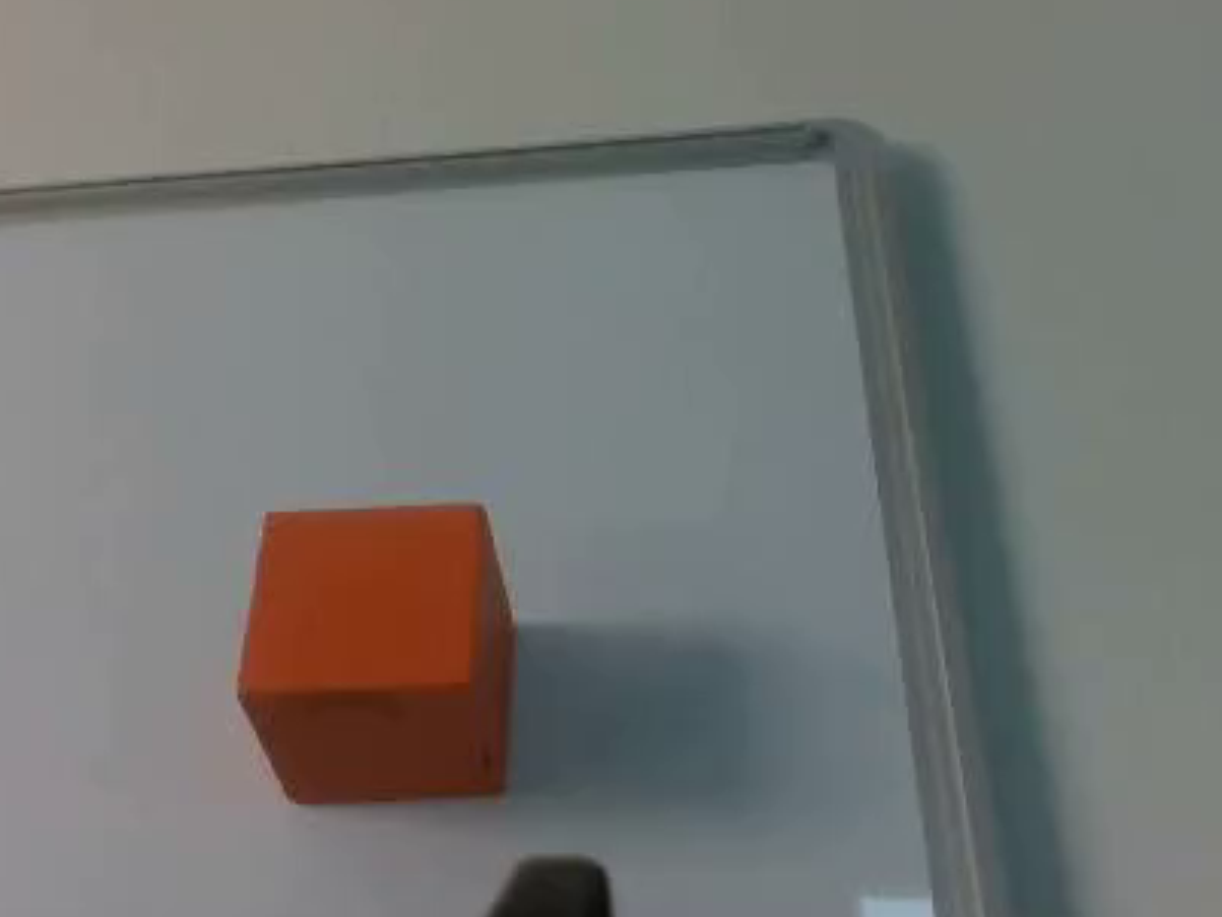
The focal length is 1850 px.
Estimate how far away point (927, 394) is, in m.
0.509
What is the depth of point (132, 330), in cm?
54.3
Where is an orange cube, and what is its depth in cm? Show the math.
Pixel: (379, 659)
Opposite edges: (368, 508), (383, 800)
Apparent size = sqrt((383 - 368)^2 + (800 - 508)^2) = 292 px
Real size: about 6.7 cm
Depth = focal length * real size / apparent size = 1850 * 6.7 / 292 = 42.4 cm
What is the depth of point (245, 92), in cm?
62.5
